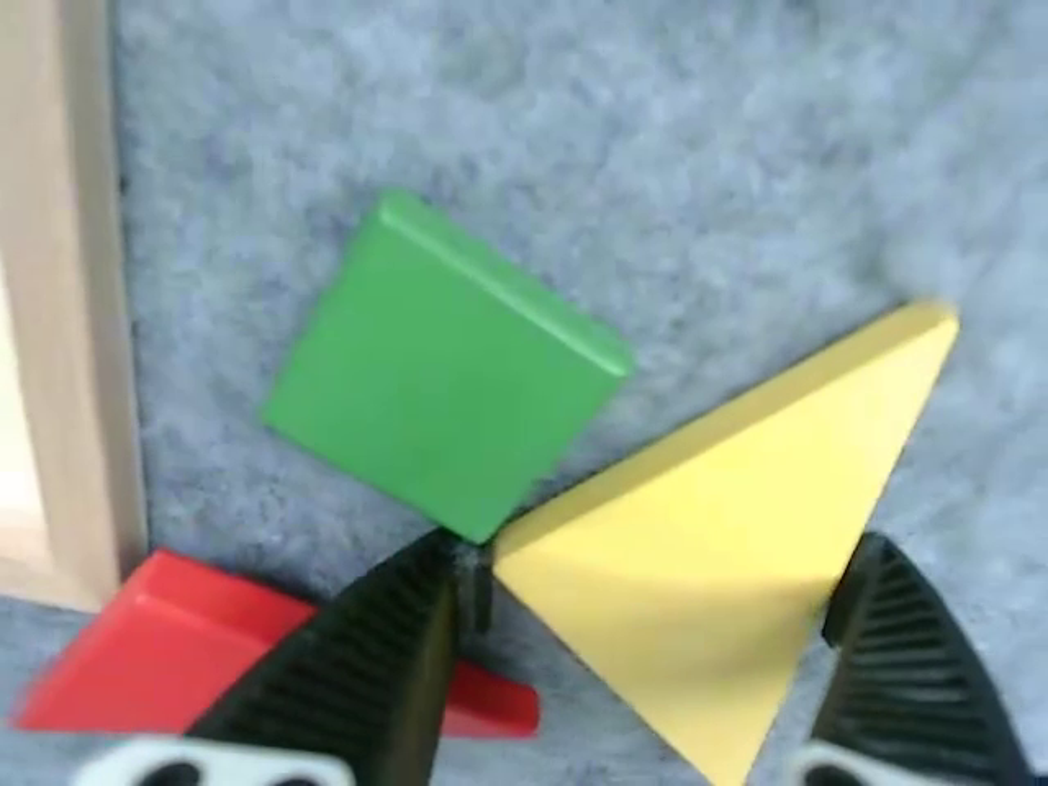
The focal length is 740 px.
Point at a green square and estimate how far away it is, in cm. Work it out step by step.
Location: (444, 369)
Opposite edges: (321, 297), (557, 456)
Size in the image = sqrt((557 - 321)^2 + (456 - 297)^2) = 285 px
Actual size: about 3.4 cm
Depth = focal length * actual size / size in the image = 740 * 3.4 / 285 = 8.8 cm
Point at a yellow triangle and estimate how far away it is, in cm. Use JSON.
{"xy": [737, 510], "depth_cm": 9.8}
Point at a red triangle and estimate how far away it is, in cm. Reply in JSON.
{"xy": [166, 657], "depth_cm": 10.3}
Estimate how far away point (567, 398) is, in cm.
8.9
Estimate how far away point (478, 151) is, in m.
0.085
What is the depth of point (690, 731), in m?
0.122
